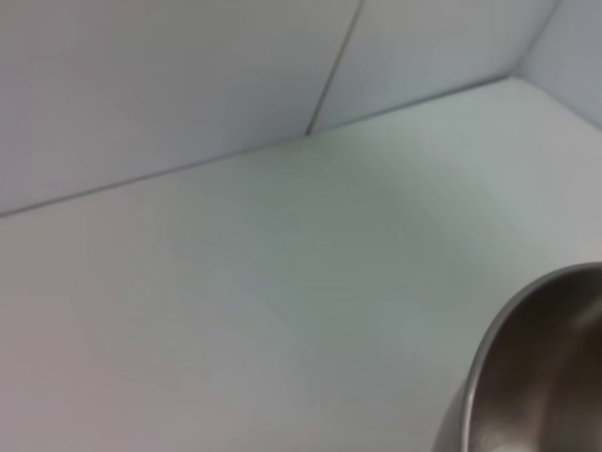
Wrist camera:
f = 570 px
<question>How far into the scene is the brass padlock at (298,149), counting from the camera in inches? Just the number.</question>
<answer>not found</answer>
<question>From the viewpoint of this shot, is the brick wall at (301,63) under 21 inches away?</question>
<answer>not in frame</answer>
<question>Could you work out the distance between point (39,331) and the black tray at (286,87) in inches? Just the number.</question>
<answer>no black tray in this image</answer>
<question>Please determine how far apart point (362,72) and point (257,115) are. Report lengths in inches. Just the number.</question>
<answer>4.5</answer>
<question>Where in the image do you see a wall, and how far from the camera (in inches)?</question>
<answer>(187,84), 14.3 inches</answer>
